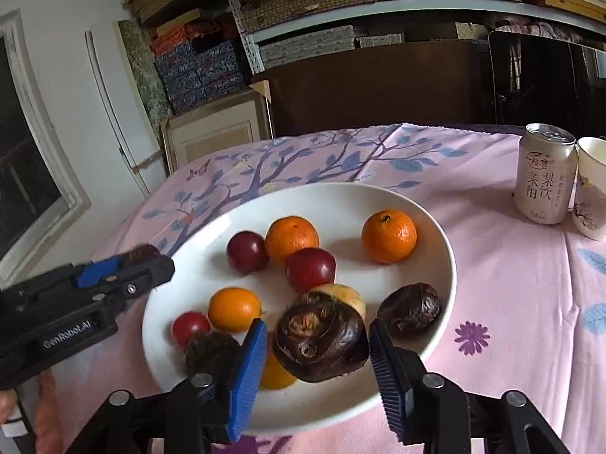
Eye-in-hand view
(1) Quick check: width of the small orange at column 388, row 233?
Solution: 4.3 cm
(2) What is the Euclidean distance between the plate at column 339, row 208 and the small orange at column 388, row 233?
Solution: 9.3 cm
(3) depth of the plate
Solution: 29.5 cm
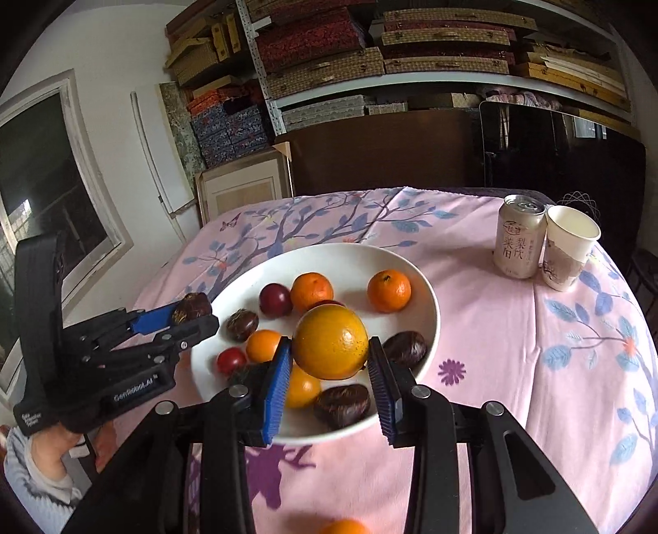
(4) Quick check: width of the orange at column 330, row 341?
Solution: 3.3 cm
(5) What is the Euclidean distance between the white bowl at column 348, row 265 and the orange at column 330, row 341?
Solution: 22.6 cm
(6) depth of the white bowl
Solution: 32.3 cm
